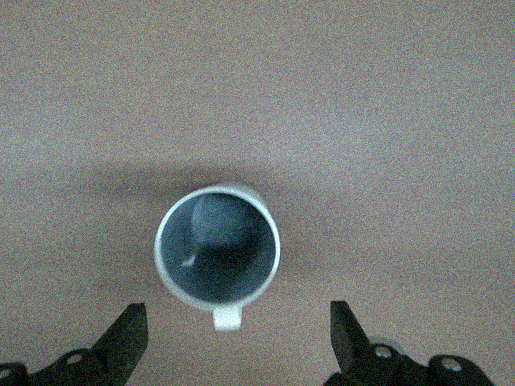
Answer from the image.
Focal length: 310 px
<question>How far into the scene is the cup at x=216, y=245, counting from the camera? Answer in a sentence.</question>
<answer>In this image, the depth of the cup at x=216, y=245 is roughly 29.6 cm.</answer>
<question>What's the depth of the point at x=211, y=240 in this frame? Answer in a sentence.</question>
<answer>The distance from the camera to the point at x=211, y=240 comes out to 29.6 cm.</answer>
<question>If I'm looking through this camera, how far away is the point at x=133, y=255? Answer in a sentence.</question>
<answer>The camera depth at the point at x=133, y=255 is 29.8 cm.</answer>
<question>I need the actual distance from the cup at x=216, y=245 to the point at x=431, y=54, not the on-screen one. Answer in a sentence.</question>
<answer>Measured point to point, the cup at x=216, y=245 and the point at x=431, y=54 are 26.2 cm apart.</answer>
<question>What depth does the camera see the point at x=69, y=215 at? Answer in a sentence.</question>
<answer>Looking through the camera, the point at x=69, y=215 is about 29.3 cm away.</answer>
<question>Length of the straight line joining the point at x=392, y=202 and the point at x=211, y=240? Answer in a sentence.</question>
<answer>A string stretched from the point at x=392, y=202 to the point at x=211, y=240 would measure 17.5 cm.</answer>
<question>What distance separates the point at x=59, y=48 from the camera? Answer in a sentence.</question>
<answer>The estimated depth of the point at x=59, y=48 from the camera is 27.5 cm.</answer>
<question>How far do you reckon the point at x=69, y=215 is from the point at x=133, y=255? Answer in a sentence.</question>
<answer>The distance separating the point at x=69, y=215 and the point at x=133, y=255 is roughly 7.1 cm.</answer>
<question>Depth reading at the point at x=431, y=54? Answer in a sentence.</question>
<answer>The estimated depth of the point at x=431, y=54 from the camera is 27.7 cm.</answer>
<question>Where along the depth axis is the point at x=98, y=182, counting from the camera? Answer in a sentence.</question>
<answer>From the viewpoint of this photo, the point at x=98, y=182 is 29.0 cm away.</answer>
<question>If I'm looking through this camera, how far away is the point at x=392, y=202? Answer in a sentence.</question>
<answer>The point at x=392, y=202 has a depth from the camera of 29.3 cm.</answer>
